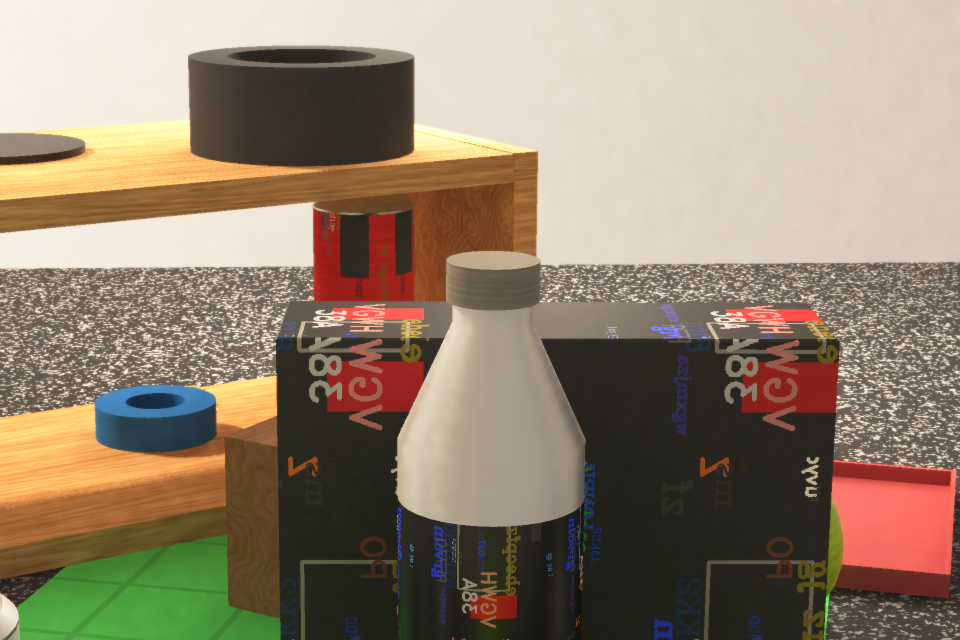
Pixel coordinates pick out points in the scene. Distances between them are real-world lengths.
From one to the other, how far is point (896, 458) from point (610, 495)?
1.389ft

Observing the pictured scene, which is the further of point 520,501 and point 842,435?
point 842,435

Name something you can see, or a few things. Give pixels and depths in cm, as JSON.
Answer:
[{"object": "bottle", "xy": [490, 472], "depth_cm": 59.8}]

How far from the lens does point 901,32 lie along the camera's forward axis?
178.79 inches

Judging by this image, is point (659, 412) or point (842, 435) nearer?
point (659, 412)

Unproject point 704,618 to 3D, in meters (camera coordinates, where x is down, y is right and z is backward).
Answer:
(0.109, 0.082, -0.701)

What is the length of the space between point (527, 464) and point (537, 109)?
341.8 centimetres

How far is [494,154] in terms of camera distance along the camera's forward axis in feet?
3.225

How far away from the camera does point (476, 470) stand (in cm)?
59.8

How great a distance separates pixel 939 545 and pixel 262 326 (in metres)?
0.585

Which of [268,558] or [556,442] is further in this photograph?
[268,558]

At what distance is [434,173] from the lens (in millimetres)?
961

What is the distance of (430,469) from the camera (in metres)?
0.605

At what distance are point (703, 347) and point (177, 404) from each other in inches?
17.77

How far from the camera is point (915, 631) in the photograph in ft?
2.719

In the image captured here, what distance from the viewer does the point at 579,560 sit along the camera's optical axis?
626 mm

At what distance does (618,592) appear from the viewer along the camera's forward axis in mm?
698

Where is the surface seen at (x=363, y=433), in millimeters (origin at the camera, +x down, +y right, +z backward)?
(40, -41, -682)
